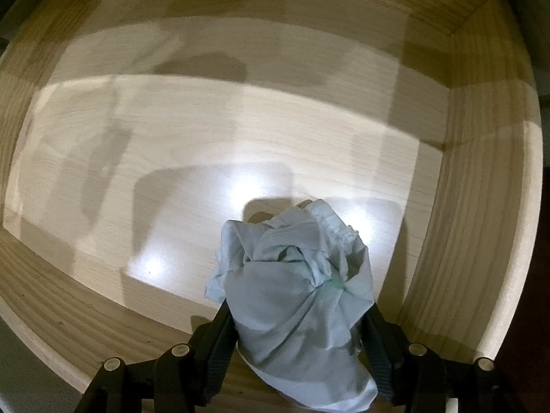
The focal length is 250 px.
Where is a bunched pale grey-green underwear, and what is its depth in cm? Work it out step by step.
Position in the image: (302, 299)
Edge pixels: (230, 310), (373, 305)
Size in the image = √((373 − 230)² + (310 − 305)²) = 143 px
Real size ≈ 5.3 cm
Distance from the camera = focal length × real size ÷ size in the image = 250 × 5.3 ÷ 143 = 9.3 cm
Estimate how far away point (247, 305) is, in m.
0.084
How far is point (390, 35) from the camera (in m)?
0.099
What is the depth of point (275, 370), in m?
0.084
